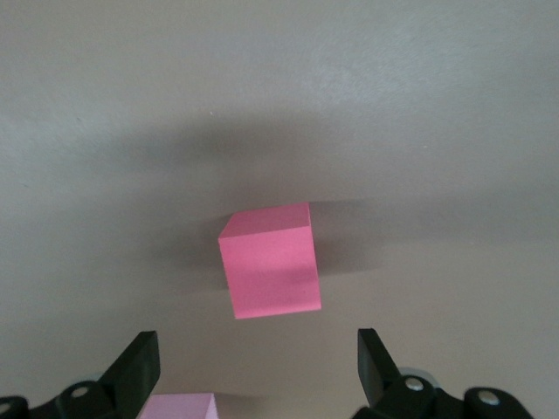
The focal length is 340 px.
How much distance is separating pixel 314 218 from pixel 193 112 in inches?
4.74

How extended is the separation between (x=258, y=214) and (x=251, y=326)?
0.365ft

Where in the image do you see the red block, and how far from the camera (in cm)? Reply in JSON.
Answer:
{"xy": [268, 261], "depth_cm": 20.4}

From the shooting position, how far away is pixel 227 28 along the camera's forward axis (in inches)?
8.97

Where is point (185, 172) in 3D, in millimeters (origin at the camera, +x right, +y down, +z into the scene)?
(-74, -30, 260)

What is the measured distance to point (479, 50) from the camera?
0.727ft

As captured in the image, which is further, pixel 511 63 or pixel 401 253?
pixel 401 253

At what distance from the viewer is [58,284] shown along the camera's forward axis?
299 millimetres

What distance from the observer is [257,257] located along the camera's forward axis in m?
0.20

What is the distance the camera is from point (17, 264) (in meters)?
0.29

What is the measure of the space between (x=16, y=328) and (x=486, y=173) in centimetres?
43.0

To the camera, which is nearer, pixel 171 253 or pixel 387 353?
pixel 387 353

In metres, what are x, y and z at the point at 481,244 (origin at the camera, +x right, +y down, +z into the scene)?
(0.156, 0.027, 0.262)

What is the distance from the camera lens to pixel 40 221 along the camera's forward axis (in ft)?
0.92

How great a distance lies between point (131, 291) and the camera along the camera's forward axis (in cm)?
29.6

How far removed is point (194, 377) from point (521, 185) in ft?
1.06

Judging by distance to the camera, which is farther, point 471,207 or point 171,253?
point 171,253

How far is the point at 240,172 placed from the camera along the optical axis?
258mm
